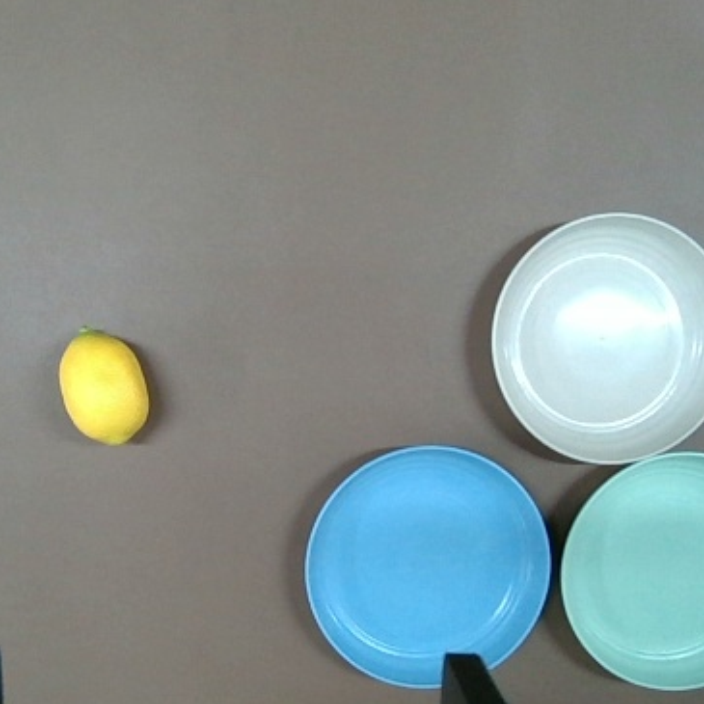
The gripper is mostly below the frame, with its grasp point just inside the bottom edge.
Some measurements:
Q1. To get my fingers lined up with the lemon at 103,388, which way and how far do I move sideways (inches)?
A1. 4.4 in to the left

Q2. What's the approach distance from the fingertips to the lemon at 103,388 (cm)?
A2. about 38.5 cm

